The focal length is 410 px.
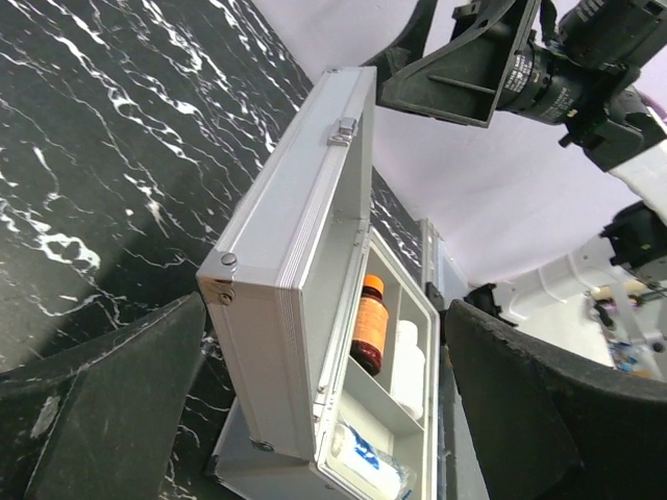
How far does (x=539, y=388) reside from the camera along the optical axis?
82 mm

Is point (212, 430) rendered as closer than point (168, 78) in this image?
Yes

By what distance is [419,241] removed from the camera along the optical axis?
0.893 meters

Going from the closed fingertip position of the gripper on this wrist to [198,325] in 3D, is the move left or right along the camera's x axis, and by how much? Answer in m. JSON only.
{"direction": "left", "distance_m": 0.044}

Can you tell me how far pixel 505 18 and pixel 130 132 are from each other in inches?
12.58

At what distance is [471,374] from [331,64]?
728 mm

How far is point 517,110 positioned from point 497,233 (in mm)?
655

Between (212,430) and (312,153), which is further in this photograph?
(212,430)

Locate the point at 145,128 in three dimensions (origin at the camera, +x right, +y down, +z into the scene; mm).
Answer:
(-173, -119, 388)

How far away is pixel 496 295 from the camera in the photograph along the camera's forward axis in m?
0.697

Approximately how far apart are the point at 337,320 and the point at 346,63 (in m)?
0.570

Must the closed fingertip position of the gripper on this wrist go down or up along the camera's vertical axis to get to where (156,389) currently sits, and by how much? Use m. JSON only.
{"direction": "down", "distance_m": 0.018}

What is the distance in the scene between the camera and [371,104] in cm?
33.7

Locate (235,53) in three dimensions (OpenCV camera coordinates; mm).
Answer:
(-124, -273, 556)

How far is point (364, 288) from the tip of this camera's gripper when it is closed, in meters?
0.254

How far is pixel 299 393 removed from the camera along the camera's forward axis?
0.648 feet

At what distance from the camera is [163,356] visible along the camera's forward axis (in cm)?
11.5

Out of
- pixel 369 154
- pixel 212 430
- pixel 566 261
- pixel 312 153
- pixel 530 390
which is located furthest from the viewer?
pixel 566 261

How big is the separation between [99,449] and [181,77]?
0.454 m

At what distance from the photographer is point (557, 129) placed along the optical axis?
77.2cm

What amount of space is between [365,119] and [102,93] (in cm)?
23.6

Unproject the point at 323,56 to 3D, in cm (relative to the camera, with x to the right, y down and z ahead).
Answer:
(-0.4, -35.4, 73.6)

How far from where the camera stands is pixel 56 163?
30.8 centimetres

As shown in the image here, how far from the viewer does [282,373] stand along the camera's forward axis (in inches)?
7.40

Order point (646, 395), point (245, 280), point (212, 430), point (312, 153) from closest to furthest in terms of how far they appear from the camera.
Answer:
point (646, 395), point (245, 280), point (312, 153), point (212, 430)

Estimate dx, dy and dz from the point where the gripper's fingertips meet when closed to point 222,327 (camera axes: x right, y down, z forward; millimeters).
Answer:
(-42, 13, 25)

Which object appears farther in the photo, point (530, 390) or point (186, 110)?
point (186, 110)
